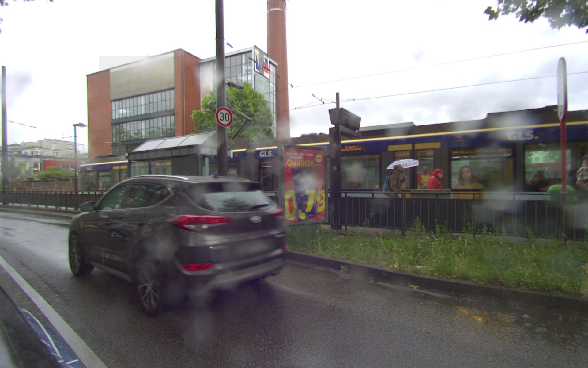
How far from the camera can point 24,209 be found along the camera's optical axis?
64.9 feet

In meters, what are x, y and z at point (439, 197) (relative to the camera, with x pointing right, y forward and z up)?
(3.35, 6.84, -0.31)

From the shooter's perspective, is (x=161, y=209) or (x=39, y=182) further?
(x=39, y=182)

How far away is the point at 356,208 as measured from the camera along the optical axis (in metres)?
7.71

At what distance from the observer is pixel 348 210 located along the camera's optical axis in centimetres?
778

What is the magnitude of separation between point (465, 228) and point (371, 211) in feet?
6.66

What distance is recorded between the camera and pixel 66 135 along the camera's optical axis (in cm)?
2583

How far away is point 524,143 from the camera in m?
8.18

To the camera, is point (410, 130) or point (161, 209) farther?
point (410, 130)

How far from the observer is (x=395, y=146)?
9776 mm

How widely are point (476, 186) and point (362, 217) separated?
12.1ft

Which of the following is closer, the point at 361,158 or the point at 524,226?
the point at 524,226

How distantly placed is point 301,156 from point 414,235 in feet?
10.4

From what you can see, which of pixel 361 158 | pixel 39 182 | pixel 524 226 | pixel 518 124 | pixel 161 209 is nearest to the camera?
pixel 161 209

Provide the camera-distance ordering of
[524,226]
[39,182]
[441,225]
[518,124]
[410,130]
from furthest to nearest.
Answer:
1. [39,182]
2. [410,130]
3. [518,124]
4. [441,225]
5. [524,226]

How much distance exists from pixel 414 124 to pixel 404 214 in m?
3.58

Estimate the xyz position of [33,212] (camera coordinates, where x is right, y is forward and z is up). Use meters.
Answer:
(-14.92, 17.80, -1.69)

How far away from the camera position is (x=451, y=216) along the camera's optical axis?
22.0 ft

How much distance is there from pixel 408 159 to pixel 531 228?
2870 mm

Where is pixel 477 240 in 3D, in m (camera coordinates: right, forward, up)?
(3.75, 6.10, -1.12)

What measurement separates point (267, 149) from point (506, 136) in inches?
308

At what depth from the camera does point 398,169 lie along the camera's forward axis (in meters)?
7.99

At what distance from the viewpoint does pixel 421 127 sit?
9593 mm
